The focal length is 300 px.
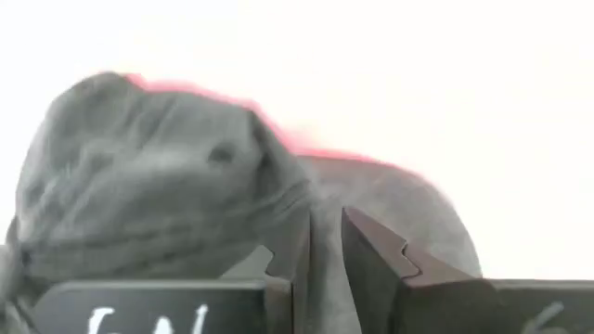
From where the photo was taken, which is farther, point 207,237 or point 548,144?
point 548,144

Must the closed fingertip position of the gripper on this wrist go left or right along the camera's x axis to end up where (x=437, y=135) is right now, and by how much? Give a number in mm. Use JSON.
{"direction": "right", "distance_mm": 102}

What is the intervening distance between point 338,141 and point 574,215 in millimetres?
219

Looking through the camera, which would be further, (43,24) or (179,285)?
(43,24)

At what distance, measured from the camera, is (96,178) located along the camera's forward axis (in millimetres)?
145

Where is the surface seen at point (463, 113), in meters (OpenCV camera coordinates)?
(0.140, -0.048, 0.255)

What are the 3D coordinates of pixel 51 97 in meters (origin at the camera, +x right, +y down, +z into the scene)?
(-0.149, -0.043, 0.179)

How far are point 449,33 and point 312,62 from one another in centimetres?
14.5

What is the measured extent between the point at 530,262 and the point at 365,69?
0.656 ft

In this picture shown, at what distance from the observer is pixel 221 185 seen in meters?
0.149

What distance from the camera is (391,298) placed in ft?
0.209

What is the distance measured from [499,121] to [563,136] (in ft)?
0.237

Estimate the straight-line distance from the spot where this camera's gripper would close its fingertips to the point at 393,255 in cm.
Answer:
4.2

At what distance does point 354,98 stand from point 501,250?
0.534 feet

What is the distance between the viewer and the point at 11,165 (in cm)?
16.5

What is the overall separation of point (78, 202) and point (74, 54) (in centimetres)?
10.7

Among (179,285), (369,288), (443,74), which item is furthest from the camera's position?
(443,74)

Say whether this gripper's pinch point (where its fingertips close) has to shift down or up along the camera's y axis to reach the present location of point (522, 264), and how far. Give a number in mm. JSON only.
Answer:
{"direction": "down", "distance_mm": 54}

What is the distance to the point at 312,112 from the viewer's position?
220 mm

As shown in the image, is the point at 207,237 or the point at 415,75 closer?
the point at 207,237

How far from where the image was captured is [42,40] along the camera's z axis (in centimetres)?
18.6

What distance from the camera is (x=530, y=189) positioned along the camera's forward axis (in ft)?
0.824

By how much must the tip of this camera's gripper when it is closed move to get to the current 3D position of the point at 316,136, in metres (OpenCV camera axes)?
(0.002, -0.043, 0.105)

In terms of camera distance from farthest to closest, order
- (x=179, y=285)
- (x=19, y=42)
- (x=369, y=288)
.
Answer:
(x=19, y=42) → (x=369, y=288) → (x=179, y=285)

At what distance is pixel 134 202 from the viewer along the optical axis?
5.69 inches

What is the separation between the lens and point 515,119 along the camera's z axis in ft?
0.881

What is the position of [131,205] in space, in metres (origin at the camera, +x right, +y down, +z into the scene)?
(-0.081, 0.017, 0.144)
